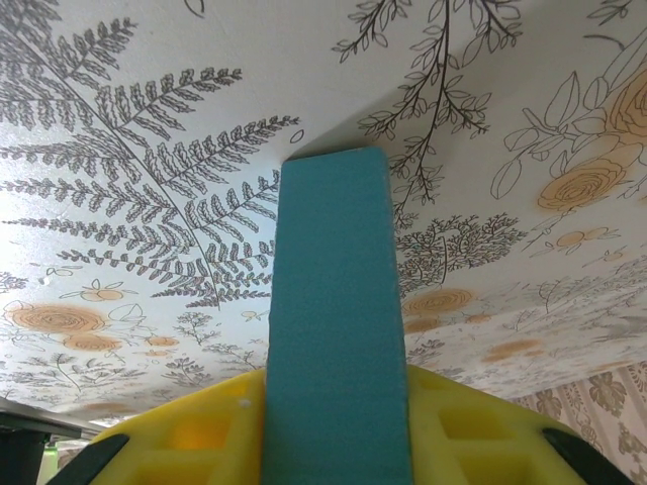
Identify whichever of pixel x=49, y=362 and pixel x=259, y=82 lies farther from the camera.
pixel x=49, y=362

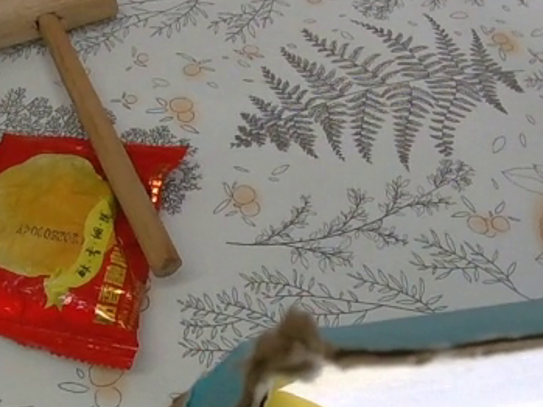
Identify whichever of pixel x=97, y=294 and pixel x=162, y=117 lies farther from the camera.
pixel x=162, y=117

